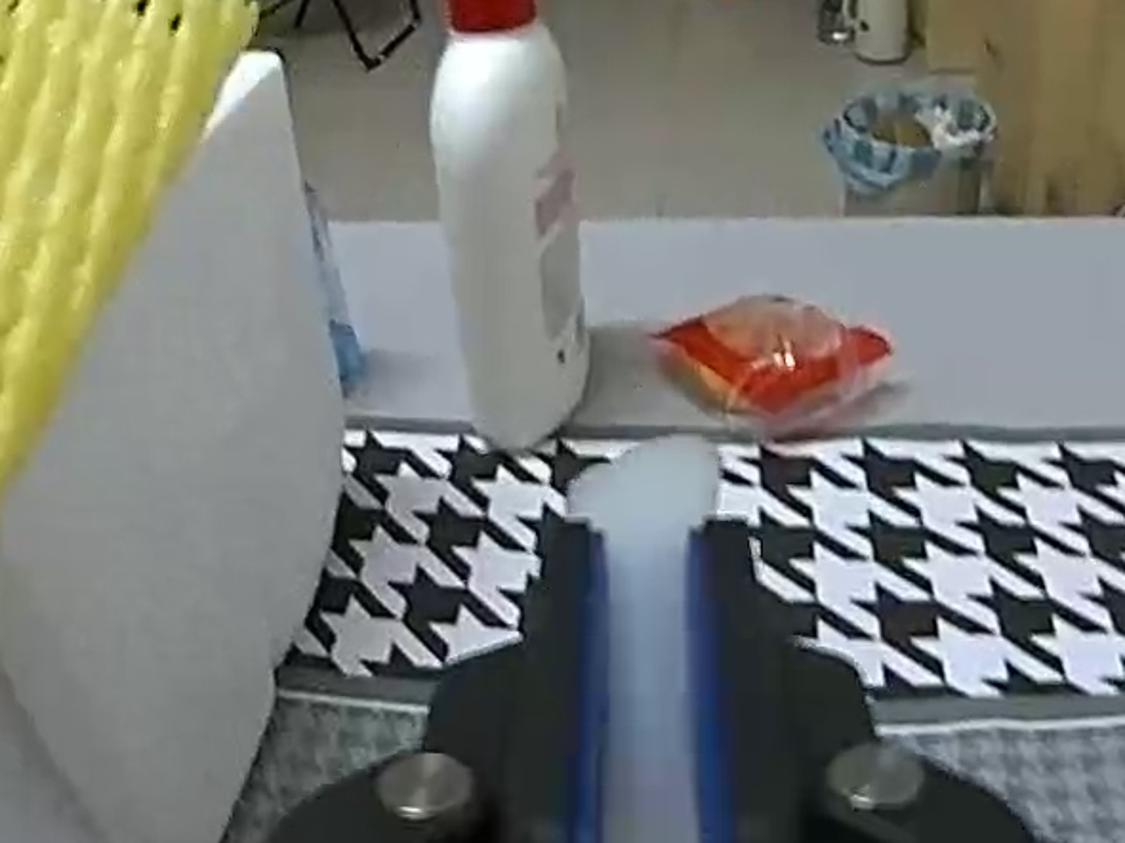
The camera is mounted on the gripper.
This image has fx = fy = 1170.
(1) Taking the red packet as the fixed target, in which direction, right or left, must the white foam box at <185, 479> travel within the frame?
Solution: right
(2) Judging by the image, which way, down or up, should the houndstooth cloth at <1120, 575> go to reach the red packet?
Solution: up
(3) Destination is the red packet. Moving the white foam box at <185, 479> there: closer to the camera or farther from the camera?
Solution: farther
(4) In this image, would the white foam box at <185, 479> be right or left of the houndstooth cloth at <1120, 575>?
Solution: left
